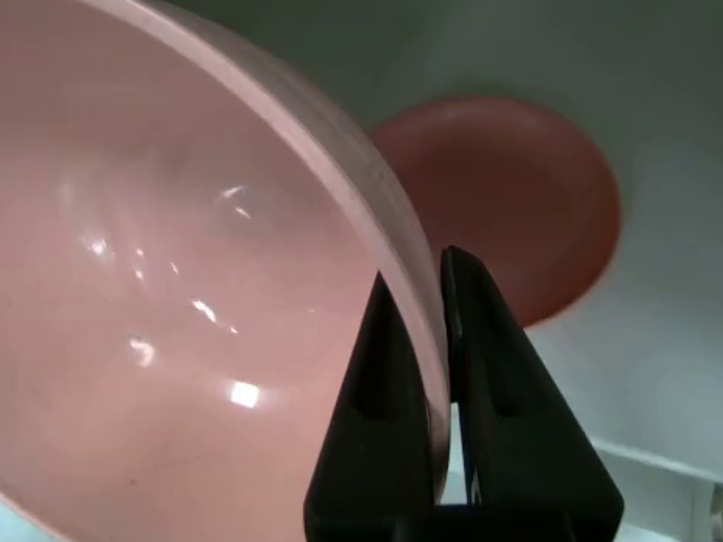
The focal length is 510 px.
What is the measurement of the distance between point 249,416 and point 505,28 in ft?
1.004

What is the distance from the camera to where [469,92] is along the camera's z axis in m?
0.326

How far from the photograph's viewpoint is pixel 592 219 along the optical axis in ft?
0.840

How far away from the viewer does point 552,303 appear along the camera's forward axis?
0.244m

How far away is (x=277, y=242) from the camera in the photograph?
154mm

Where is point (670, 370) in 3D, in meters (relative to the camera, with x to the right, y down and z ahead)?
(0.147, 0.048, 0.230)

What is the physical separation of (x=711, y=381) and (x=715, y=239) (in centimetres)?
7.6

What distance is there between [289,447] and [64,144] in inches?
4.18

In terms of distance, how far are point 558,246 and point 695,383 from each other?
9.2cm

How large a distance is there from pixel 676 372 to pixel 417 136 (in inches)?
7.50

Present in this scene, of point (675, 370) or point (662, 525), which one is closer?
point (675, 370)

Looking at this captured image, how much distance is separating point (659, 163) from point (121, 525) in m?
0.300

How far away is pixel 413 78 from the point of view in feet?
1.116

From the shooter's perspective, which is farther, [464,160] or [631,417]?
[464,160]

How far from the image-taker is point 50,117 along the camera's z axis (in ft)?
0.445

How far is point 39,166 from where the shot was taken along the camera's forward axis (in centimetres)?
14.4

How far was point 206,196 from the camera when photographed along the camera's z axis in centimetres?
15.4

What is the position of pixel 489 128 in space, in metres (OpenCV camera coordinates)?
(0.076, -0.084, 0.298)

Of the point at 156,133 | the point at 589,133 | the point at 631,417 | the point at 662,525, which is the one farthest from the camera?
the point at 662,525

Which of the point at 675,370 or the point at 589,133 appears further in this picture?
the point at 589,133

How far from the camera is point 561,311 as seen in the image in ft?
0.782

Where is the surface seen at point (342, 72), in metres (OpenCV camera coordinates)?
(-0.013, -0.137, 0.353)

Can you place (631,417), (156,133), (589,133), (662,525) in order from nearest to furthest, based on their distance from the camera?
(156,133), (631,417), (589,133), (662,525)
